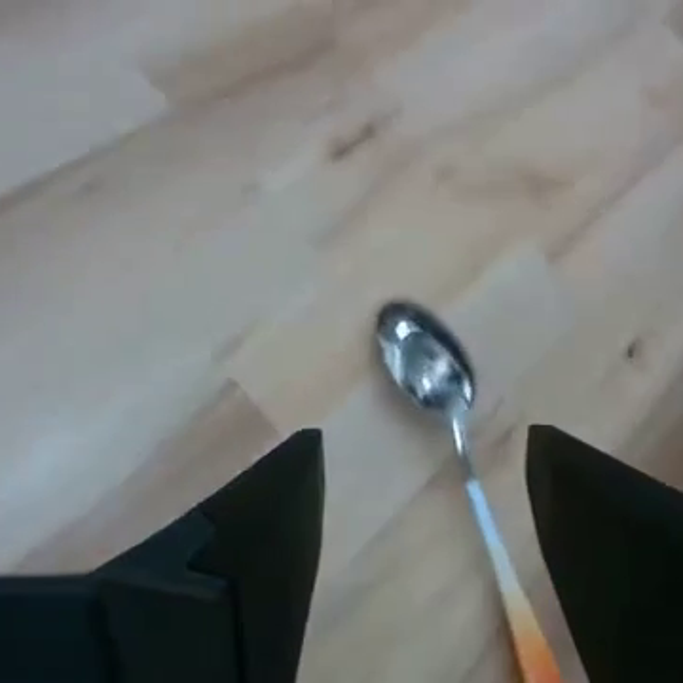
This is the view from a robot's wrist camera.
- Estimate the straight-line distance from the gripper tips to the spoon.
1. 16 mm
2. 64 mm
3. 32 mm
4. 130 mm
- 4
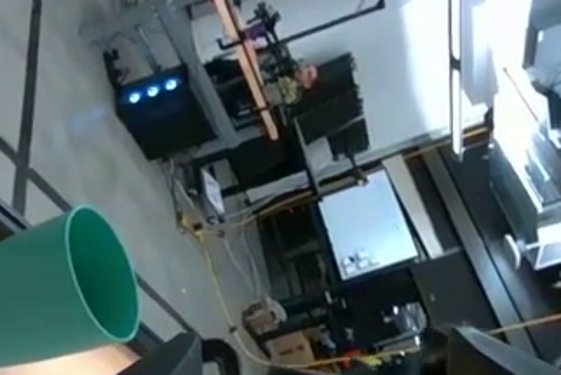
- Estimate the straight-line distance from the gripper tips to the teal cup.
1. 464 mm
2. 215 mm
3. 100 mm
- 2
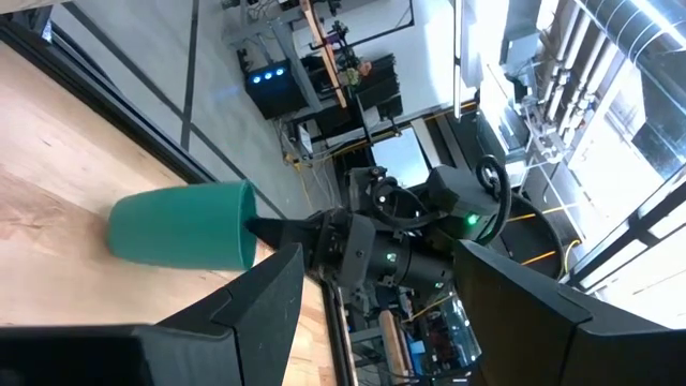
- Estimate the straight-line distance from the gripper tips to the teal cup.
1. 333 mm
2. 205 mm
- 2
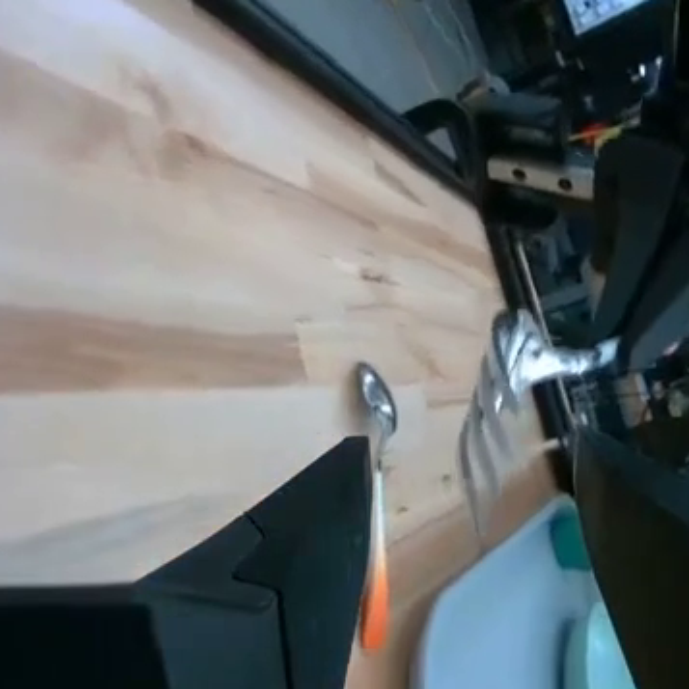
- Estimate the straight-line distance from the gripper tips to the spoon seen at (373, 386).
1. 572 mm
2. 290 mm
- 2
